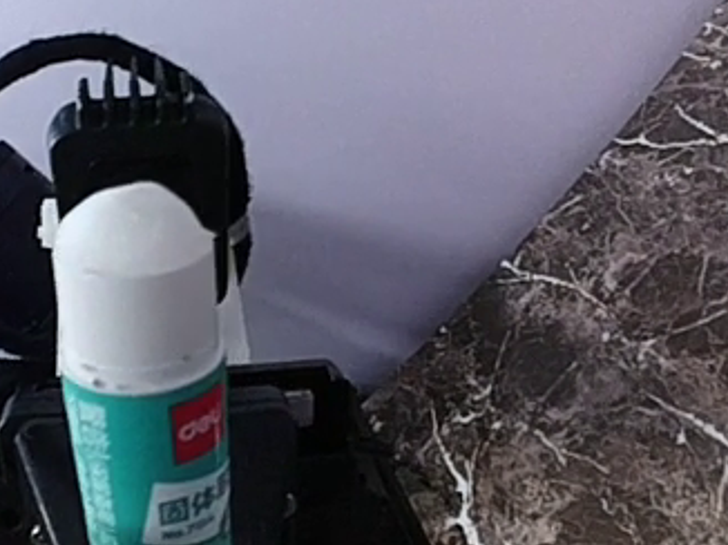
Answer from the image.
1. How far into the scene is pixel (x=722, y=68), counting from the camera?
64.4 centimeters
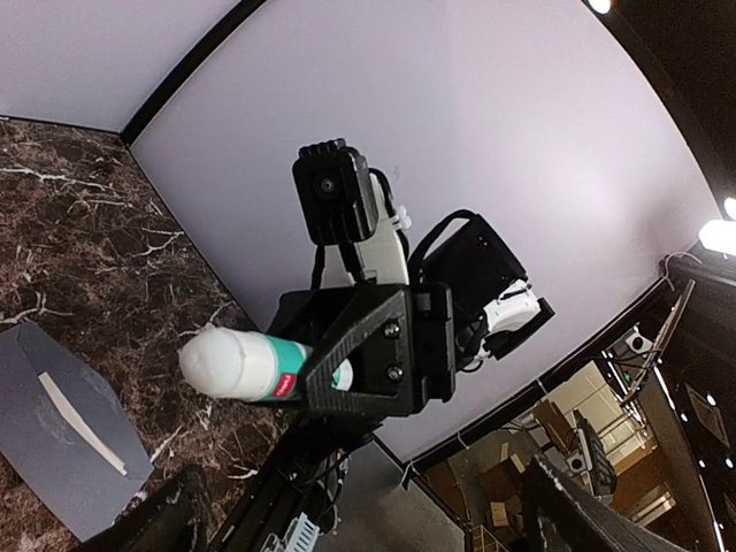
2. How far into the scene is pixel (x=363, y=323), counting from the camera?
16.5 centimeters
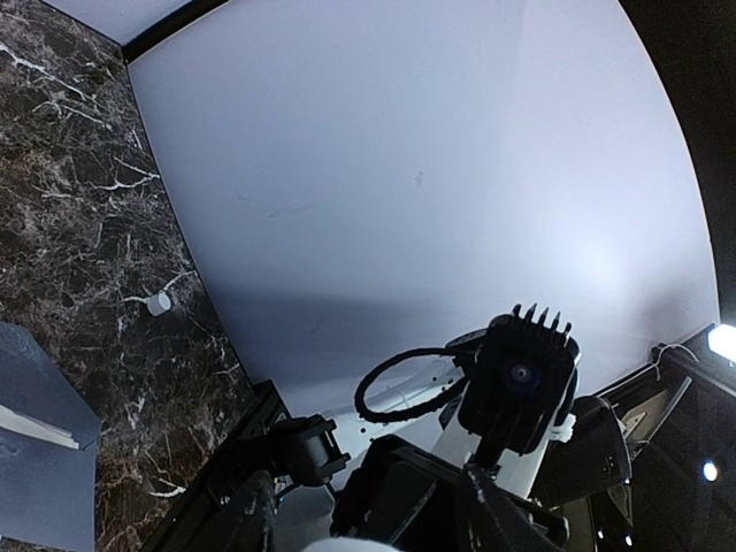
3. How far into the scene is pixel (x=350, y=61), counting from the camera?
61.8 centimeters
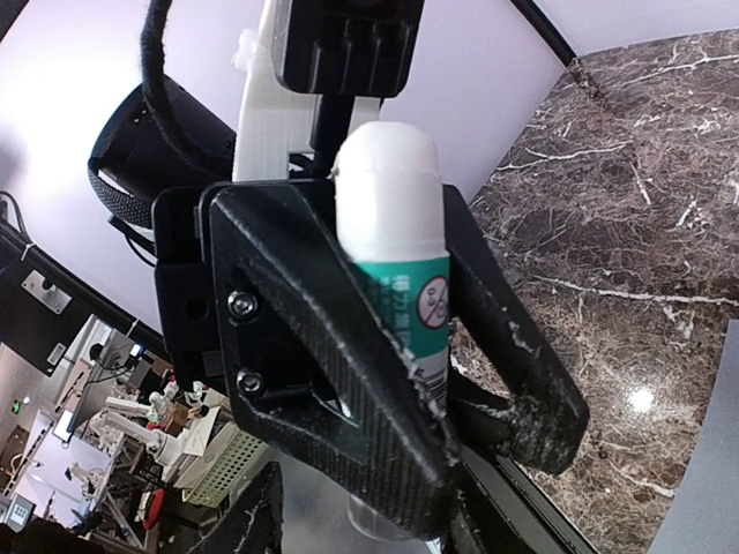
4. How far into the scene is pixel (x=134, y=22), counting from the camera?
50.7 centimeters
